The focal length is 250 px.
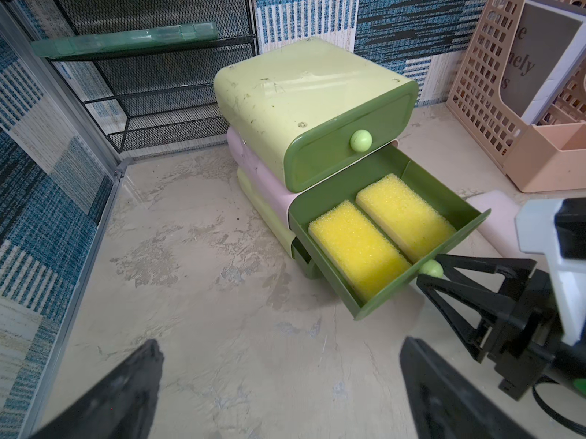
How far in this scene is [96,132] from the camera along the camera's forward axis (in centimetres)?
55.5

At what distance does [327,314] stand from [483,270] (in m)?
0.194

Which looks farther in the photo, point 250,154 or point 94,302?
point 94,302

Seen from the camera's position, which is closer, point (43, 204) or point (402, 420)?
point (402, 420)

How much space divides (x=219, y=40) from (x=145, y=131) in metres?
0.266

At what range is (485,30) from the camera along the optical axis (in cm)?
52.9

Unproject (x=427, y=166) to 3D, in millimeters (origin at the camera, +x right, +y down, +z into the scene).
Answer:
(282, -105, 523)

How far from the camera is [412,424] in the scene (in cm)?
28.3

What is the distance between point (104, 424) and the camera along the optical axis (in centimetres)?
6.3

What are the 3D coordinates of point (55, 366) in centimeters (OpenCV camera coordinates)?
(-33.5, 19.5, 34.1)

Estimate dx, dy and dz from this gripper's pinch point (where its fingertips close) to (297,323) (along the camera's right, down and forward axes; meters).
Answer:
(0.008, 0.090, 0.257)

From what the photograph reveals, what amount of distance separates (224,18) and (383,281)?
0.531 metres

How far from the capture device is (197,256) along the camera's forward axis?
432 mm

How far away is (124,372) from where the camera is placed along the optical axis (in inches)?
2.95

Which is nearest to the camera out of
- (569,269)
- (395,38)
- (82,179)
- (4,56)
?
(569,269)

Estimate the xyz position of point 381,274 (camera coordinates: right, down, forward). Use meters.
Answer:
(0.103, 0.060, 0.294)

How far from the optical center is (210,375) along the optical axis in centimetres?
32.1

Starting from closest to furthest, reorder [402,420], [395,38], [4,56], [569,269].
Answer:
[569,269], [402,420], [4,56], [395,38]

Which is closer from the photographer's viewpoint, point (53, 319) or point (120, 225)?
point (53, 319)

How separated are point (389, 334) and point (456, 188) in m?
0.310

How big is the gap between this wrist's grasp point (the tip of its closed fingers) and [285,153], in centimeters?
18.2

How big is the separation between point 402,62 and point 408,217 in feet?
1.495

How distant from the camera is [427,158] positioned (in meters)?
0.537

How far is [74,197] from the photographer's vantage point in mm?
488

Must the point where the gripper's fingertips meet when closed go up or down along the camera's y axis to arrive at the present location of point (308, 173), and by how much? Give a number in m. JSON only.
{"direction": "up", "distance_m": 0.096}

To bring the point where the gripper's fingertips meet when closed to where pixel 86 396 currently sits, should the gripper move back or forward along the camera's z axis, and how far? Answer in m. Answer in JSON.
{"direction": "back", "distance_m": 0.031}

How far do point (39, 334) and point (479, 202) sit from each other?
0.753m
